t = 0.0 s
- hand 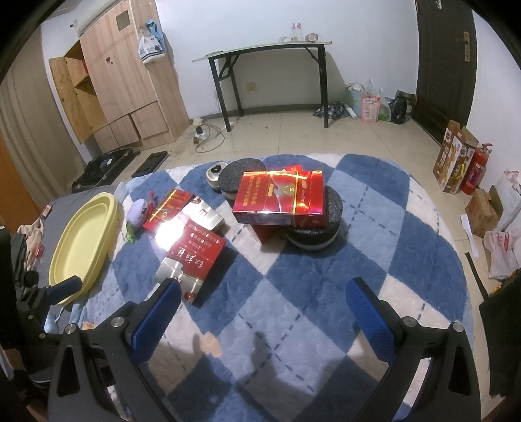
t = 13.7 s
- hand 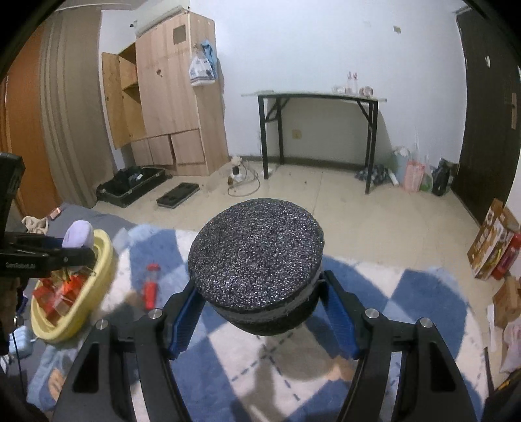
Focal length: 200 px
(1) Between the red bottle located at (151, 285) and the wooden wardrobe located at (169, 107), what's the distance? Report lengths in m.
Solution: About 1.8 m apart.
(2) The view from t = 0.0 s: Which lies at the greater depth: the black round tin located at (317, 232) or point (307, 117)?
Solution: Farther: point (307, 117)
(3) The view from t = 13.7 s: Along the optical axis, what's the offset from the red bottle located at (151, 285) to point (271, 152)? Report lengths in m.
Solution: Around 1.6 m deeper.
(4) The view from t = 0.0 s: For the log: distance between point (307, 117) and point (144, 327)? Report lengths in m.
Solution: Looks like 1.9 m.
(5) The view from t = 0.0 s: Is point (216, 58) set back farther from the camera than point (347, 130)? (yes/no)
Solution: No.
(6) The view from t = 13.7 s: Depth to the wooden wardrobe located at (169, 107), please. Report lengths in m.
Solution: Its depth is about 1.5 m.
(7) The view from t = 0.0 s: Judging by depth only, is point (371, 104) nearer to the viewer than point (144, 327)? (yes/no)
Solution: No.
